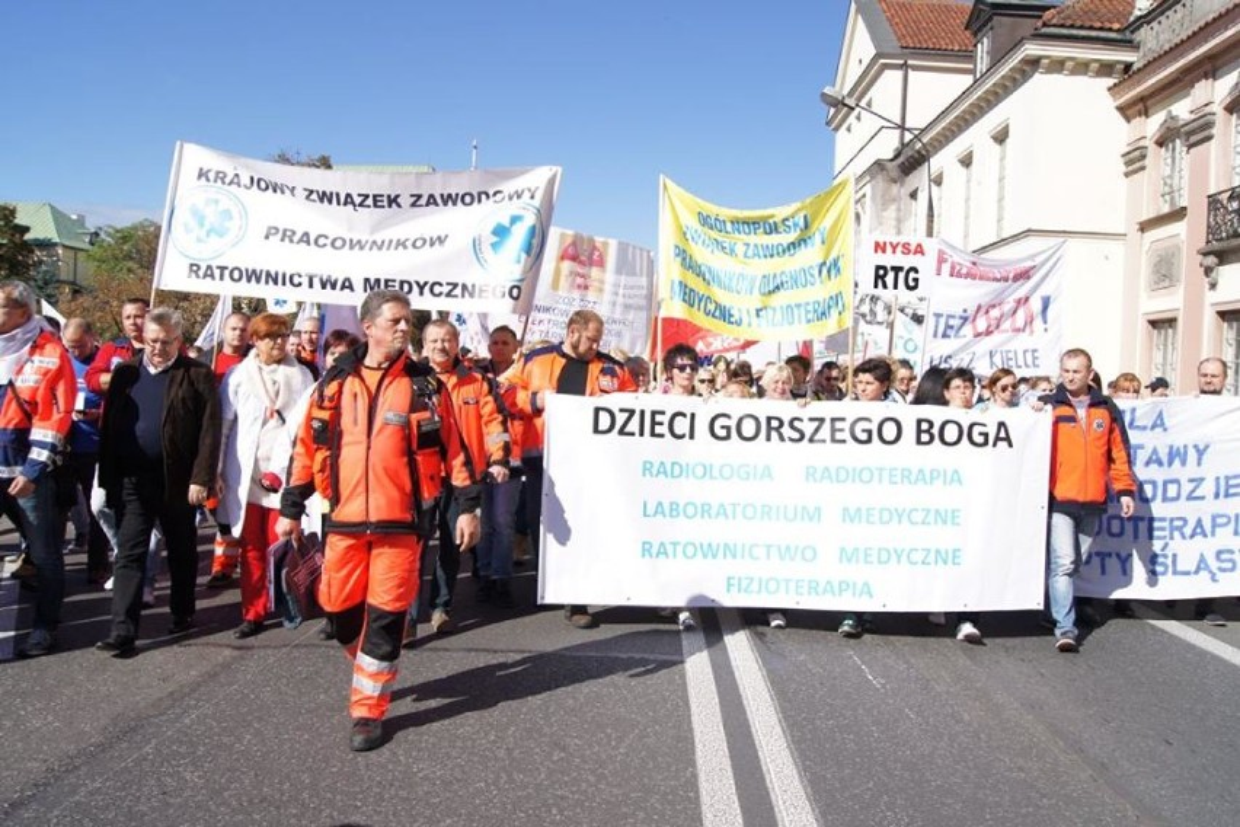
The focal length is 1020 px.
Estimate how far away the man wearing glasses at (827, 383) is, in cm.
896.9
